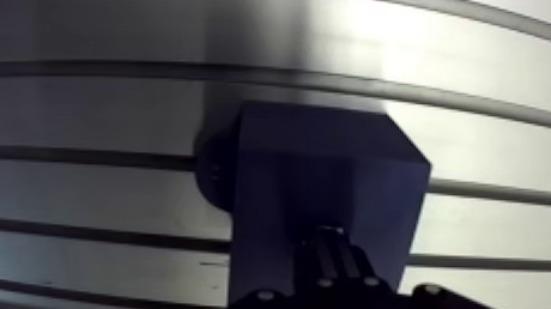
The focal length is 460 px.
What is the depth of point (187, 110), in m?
0.229
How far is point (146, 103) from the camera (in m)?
0.228
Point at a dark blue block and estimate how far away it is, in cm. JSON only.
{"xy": [333, 170], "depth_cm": 16.6}
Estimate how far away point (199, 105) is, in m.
0.228
